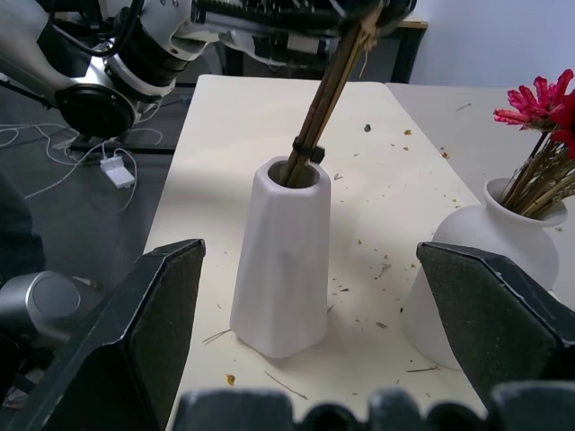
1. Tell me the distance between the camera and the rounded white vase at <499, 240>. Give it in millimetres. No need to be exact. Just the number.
199
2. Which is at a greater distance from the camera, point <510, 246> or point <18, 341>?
point <18, 341>
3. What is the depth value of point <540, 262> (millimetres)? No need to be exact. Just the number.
198
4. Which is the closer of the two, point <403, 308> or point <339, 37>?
point <339, 37>
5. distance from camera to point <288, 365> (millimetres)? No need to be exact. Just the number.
255
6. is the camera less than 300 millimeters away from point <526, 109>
yes
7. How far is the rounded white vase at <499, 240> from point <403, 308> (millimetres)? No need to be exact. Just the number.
115
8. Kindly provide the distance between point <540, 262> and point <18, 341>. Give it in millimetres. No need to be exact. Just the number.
451
